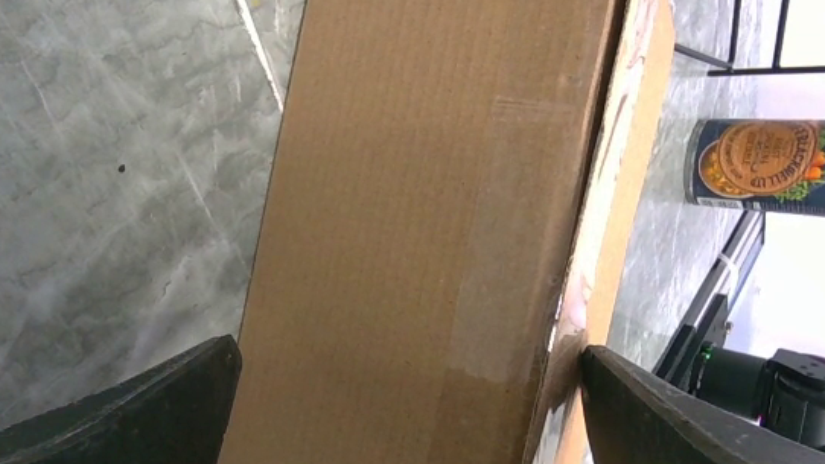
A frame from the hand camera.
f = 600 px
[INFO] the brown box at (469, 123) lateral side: Right
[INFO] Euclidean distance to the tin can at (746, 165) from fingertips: 41.1 cm
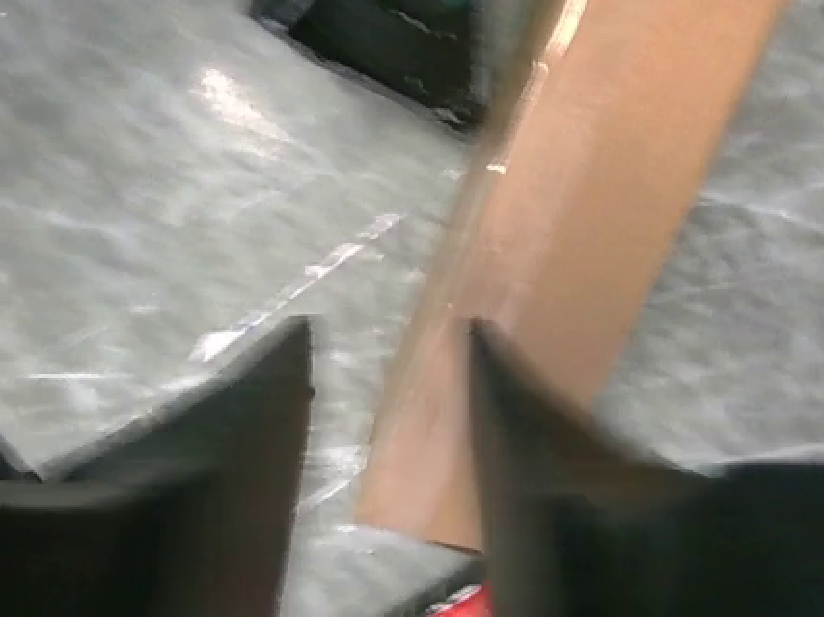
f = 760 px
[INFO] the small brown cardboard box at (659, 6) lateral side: Right
